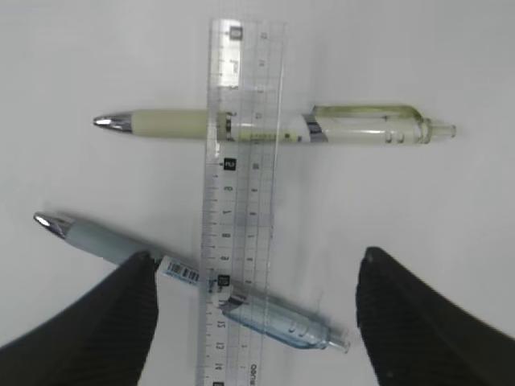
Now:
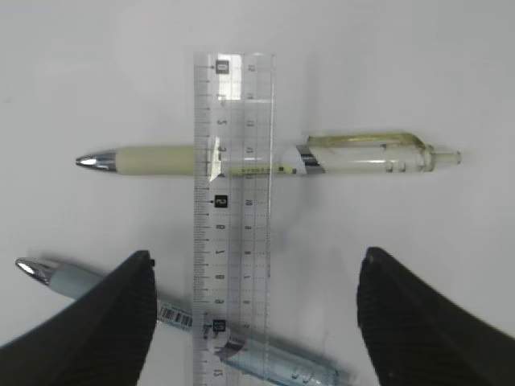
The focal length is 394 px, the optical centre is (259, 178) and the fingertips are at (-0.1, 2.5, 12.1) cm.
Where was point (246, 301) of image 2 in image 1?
[249, 258]
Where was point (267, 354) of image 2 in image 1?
[267, 309]
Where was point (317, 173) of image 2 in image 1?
[320, 141]
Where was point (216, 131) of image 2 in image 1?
[227, 96]
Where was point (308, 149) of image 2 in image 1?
[314, 118]
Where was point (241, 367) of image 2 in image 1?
[242, 321]
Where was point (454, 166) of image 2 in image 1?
[448, 139]
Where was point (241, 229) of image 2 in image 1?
[247, 191]
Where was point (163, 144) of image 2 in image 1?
[176, 108]
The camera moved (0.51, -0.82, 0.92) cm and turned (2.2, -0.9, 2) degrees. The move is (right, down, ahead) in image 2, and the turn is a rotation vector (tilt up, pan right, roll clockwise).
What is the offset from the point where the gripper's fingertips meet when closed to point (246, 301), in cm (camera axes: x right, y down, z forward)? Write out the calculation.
In image 1: (249, 258)
Lens distortion: small
With the camera's turn undone = (249, 258) rotated by (-2.2, 0.9, -2) degrees = (258, 274)
Parallax in y = 274 - 301 = -27 px
Pixels from centre = 274 - 178 = 96 px
Depth = (focal length * move down - pixels from centre * move ahead) / parallax = (394 * (-0.82) - 96 * 0.92) / (-27) = (-323.08 - 88.32) / (-27) = -411.4 / (-27) = 15.2 cm
Right of the camera = (x - centre x) * depth / focal length = (246 - 259) * 15.2 / 394 = -0.5 cm
Down from the camera = (y - centre y) * depth / focal length = (301 - 178) * 15.2 / 394 = 4.7 cm
From the fingertips = (right, down, depth) - fingertips = (-0.5, 4.7, 15.2) - (-0.1, 2.5, 12.1) = (-0.4, 2.2, 3.1) cm
Between the fingers? no
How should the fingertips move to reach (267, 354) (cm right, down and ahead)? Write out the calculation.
In image 1: (267, 309)
Lens distortion: small
With the camera's turn undone = (267, 309) rotated by (-2.2, 0.9, -2) degrees = (278, 326)
Parallax in y = 326 - 354 = -28 px
Pixels from centre = 326 - 178 = 148 px
Depth = (focal length * move down - pixels from centre * move ahead) / parallax = (394 * (-0.82) - 148 * 0.92) / (-28) = (-323.08 - 136.16) / (-28) = -459.24 / (-28) = 16.4 cm
Right of the camera = (x - centre x) * depth / focal length = (267 - 259) * 16.4 / 394 = 0.3 cm
Down from the camera = (y - centre y) * depth / focal length = (354 - 178) * 16.4 / 394 = 7.3 cm
From the fingertips = (right, down, depth) - fingertips = (0.3, 7.3, 16.4) - (-0.1, 2.5, 12.1) = (0.4, 4.8, 4.3) cm
Between the fingers? no
